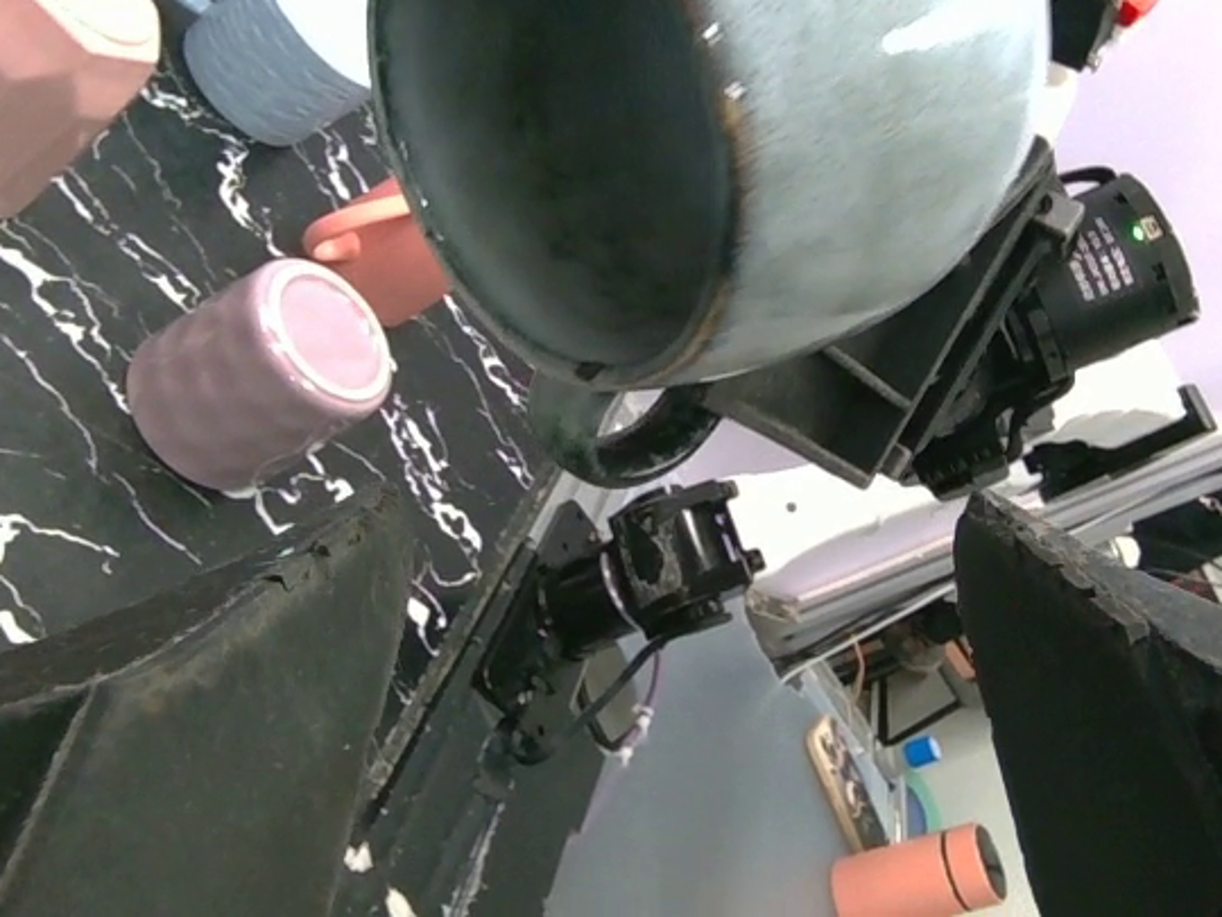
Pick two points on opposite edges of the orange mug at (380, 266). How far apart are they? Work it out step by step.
Real size ≈ 8.3 cm
Edges: (345, 206), (410, 318)
Size in pixels = √((410 − 345)² + (318 − 206)²) = 129 px
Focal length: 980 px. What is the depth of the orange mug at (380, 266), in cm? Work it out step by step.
Distance = focal length × real size ÷ size in pixels = 980 × 8.3 ÷ 129 = 63.1 cm
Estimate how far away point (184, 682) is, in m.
0.082
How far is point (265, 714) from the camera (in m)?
0.097
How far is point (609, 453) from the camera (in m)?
0.194
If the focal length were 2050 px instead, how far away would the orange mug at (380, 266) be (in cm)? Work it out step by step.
Distance = focal length × real size ÷ size in pixels = 2050 × 8.3 ÷ 129 = 131.9 cm
